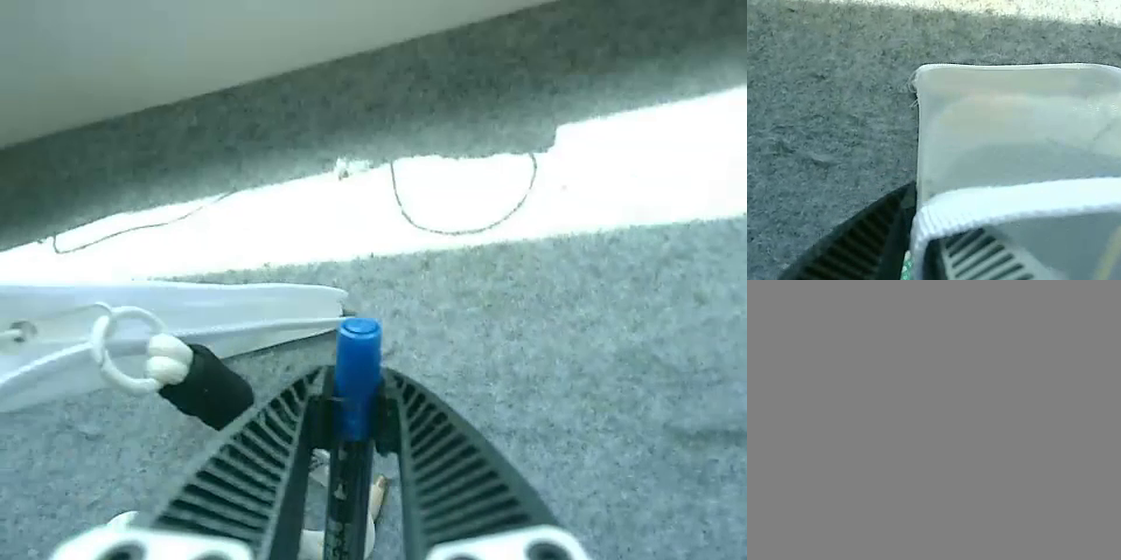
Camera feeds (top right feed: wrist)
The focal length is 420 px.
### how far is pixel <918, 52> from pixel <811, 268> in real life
21.6 cm

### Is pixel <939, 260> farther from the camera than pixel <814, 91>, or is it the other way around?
Pixel <814, 91>

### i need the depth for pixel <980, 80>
28.5 cm

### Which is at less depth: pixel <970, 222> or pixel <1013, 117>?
Pixel <970, 222>

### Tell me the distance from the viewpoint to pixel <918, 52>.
29.1 cm

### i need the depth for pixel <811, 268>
9.4 cm

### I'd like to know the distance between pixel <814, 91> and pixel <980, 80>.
11.2 cm

